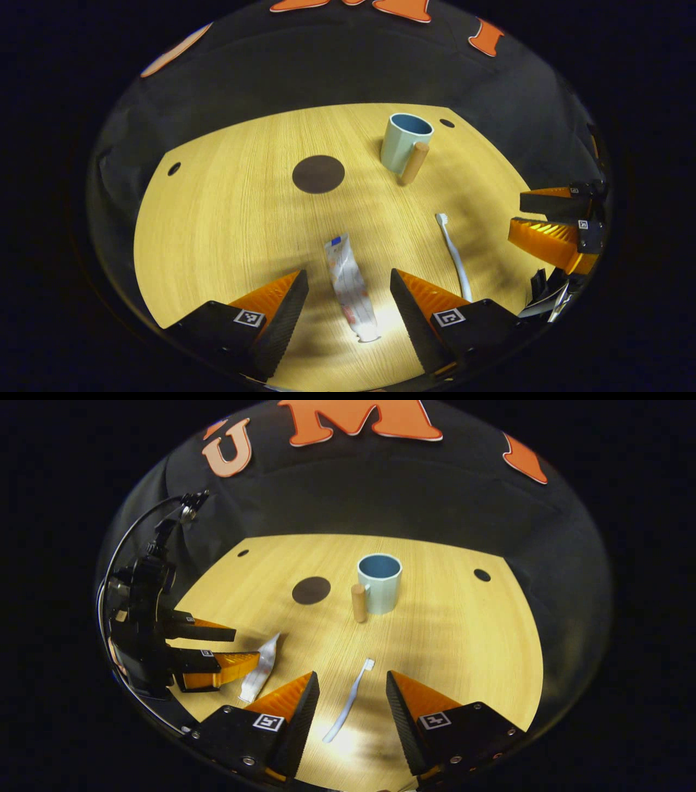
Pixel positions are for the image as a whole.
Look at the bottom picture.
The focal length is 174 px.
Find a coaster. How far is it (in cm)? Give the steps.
Position in the image: (311, 589)
Endpoints: (292, 596), (330, 583)
Size in pixels = √((330 - 292)² + (596 - 583)²) = 40 px
True size ≈ 9.1 cm
Depth = focal length · true size / size in pixels = 174 · 9.1 / 40 = 39.6 cm
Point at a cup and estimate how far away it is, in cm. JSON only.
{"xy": [380, 582], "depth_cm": 25.0}
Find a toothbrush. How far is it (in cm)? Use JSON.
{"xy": [350, 700], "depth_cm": 21.4}
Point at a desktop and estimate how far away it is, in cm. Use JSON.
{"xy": [462, 634], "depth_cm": 26.7}
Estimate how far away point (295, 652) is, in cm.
27.7
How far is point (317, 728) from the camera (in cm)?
18.5
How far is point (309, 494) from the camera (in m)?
0.429
